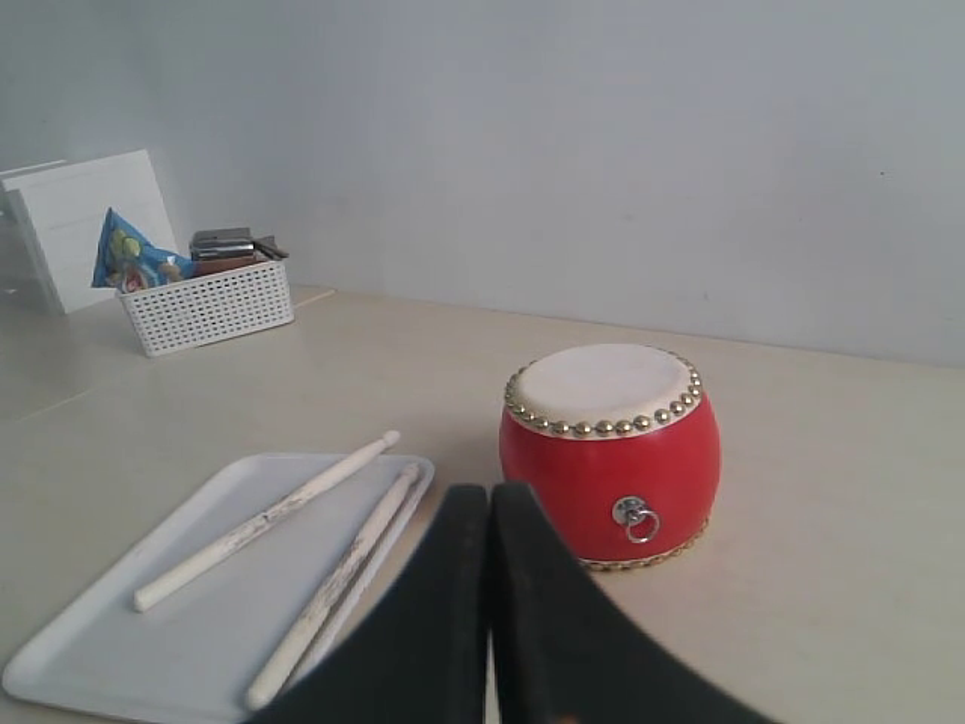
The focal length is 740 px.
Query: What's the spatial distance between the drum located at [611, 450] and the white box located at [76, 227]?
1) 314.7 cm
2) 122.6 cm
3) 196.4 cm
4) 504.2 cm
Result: 2
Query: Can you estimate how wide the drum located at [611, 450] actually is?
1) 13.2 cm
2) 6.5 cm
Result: 1
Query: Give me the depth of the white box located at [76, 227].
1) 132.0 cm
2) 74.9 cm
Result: 1
